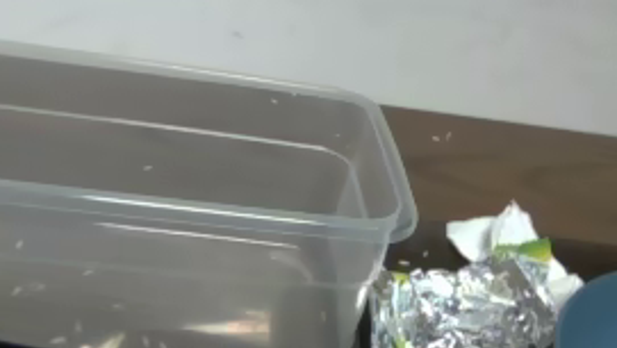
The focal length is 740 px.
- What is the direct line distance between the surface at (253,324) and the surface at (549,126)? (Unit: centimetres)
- Roughly 44.7 centimetres.
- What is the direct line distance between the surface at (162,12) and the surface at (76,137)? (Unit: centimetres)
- Roughly 23.2 centimetres.
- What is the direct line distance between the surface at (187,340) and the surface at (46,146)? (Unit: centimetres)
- Roughly 14.2 centimetres.
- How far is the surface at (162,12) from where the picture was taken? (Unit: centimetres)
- Roughly 59.1 centimetres.
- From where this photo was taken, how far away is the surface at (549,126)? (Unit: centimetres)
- Roughly 66.8 centimetres.
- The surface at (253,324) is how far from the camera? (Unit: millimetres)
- Roughly 306 millimetres.
